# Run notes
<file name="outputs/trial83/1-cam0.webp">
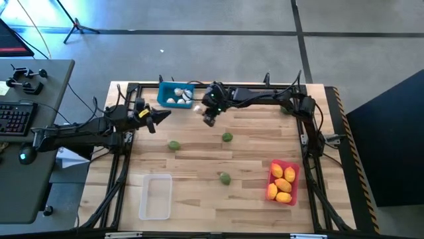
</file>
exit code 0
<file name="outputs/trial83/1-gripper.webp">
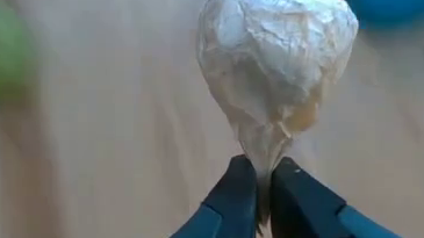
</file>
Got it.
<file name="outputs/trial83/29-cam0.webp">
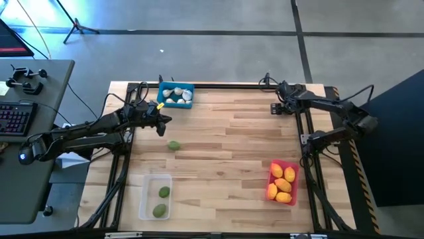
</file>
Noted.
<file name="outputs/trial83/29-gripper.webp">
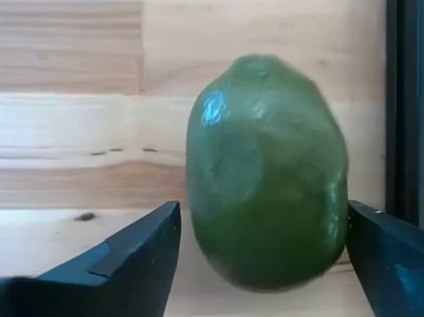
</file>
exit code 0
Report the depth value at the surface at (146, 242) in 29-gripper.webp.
About 74 mm.
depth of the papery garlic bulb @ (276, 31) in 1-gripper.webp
About 84 mm.
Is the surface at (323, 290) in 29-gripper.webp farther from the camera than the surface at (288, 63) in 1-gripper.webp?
Yes.
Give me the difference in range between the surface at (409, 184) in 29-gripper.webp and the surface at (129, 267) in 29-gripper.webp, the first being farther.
About 49 mm.
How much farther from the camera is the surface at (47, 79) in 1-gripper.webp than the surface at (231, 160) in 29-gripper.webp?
156 mm.
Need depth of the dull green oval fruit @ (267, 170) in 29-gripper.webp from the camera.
About 80 mm.
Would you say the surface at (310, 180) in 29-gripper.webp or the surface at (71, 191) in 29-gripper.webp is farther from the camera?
The surface at (71, 191) in 29-gripper.webp.
